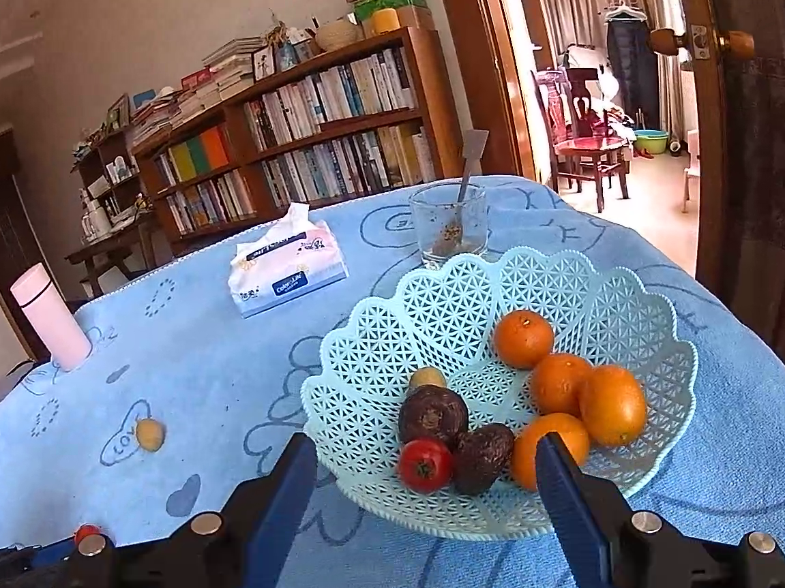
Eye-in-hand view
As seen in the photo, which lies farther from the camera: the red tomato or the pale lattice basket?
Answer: The pale lattice basket.
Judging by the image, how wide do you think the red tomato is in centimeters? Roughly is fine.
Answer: About 3 centimetres.
